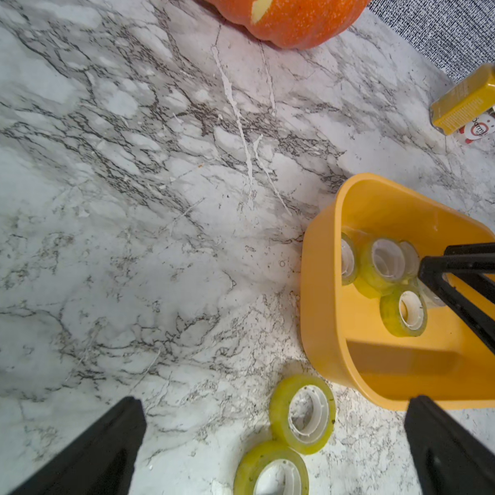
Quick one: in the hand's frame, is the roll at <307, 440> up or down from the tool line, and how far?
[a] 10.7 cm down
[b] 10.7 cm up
[a] 10.7 cm down
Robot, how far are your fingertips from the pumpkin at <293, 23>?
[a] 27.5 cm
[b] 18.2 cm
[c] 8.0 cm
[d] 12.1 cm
[a] 27.5 cm
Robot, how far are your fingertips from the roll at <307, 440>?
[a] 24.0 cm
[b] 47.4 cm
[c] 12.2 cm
[c] 12.2 cm
